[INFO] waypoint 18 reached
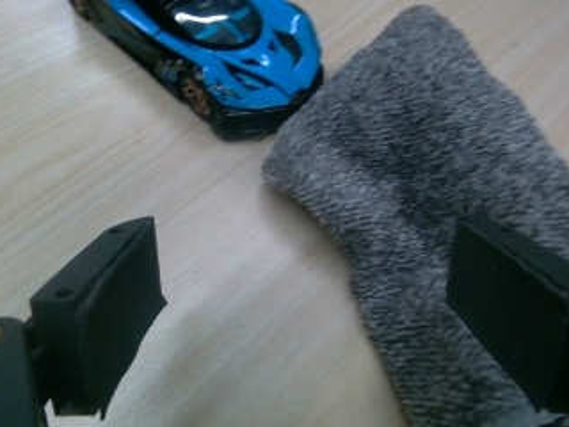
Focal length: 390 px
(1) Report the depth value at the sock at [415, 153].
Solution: 14.2 cm.
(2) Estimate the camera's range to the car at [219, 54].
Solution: 16.2 cm.
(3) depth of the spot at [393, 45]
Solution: 15.0 cm.
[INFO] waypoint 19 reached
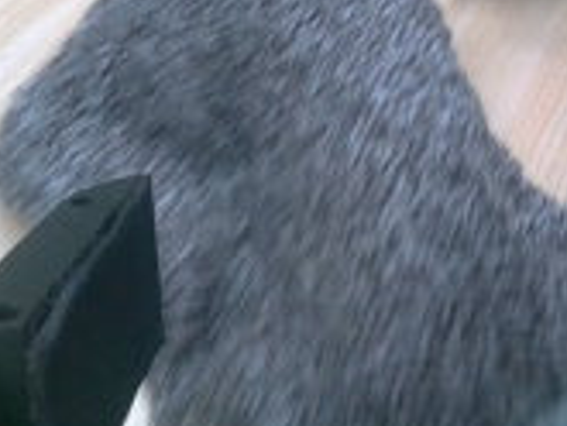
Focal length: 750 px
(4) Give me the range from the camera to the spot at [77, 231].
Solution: 8.3 cm.
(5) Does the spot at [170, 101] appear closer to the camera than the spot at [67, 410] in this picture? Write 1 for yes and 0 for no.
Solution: 0
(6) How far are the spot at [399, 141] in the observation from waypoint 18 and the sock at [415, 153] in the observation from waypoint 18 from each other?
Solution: 0.8 cm.
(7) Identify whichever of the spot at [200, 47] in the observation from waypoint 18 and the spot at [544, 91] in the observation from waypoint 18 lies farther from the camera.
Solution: The spot at [544, 91] in the observation from waypoint 18.
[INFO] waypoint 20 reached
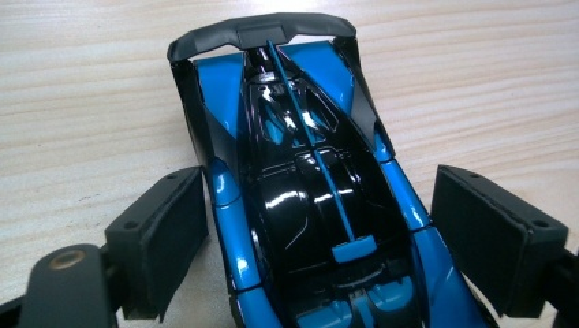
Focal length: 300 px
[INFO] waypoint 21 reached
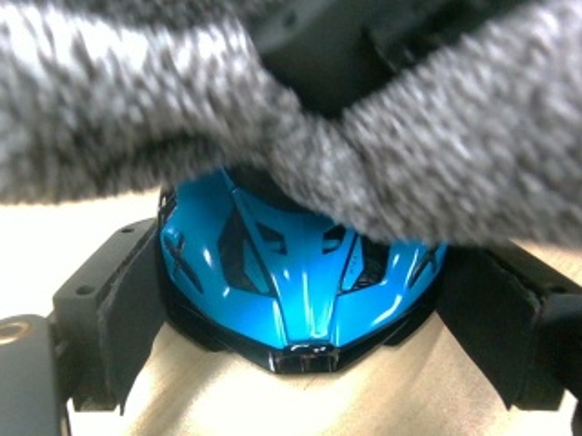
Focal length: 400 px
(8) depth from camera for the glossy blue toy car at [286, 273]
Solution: 7.7 cm.
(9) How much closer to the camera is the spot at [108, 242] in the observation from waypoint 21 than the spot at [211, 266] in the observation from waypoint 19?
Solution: 7.2 cm.
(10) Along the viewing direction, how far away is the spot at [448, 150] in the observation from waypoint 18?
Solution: 13.3 cm.
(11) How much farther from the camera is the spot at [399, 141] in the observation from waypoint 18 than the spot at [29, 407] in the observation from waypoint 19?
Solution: 7.7 cm.
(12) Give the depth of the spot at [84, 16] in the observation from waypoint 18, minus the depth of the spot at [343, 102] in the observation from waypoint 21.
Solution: 13.1 cm.
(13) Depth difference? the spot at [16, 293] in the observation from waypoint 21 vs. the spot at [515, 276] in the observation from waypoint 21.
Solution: 3.0 cm.
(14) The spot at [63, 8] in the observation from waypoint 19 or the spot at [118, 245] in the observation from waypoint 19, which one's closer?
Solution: The spot at [118, 245] in the observation from waypoint 19.
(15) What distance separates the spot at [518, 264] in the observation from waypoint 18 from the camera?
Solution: 7.1 cm.
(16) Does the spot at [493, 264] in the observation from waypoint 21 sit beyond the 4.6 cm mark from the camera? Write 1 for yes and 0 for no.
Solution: 1
